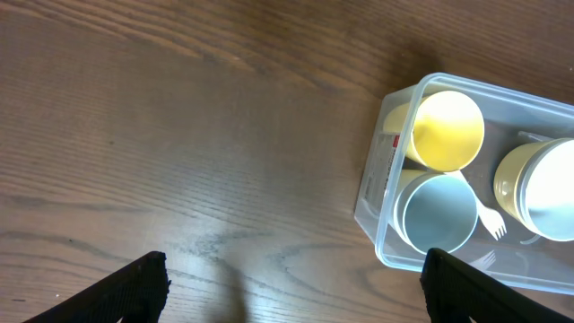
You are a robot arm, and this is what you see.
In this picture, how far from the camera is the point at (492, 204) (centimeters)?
39.4 cm or so.
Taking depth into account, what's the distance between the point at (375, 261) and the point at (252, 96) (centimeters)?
Just about 26.5 cm.
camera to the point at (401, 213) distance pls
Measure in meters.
It's roughly 0.270 m from the lens.
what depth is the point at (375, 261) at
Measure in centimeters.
The depth is 38.5 cm.
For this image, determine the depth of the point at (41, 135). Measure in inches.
Roughly 12.3 in.
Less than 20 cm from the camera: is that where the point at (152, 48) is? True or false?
False
